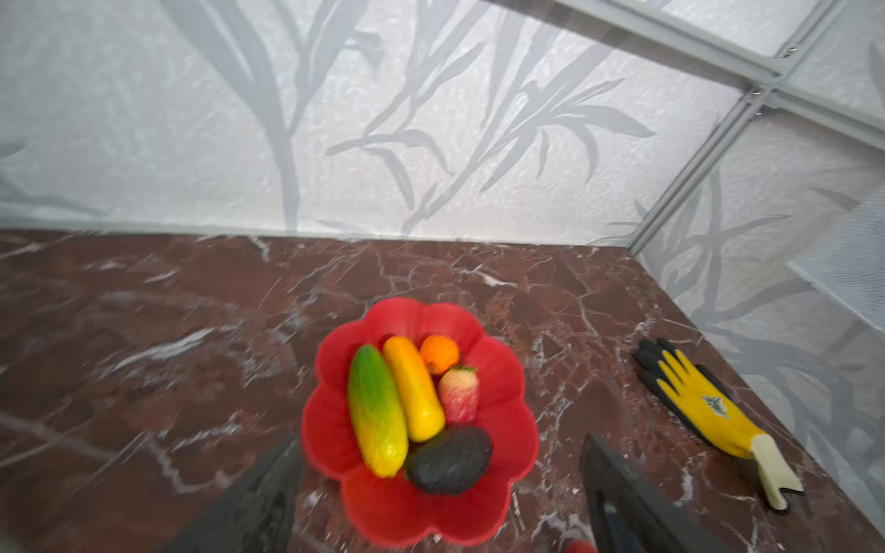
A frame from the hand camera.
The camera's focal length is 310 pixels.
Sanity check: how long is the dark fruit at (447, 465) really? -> 85 millimeters
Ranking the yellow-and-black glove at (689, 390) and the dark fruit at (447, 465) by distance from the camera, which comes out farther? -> the yellow-and-black glove
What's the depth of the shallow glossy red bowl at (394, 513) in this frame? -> 276 millimeters
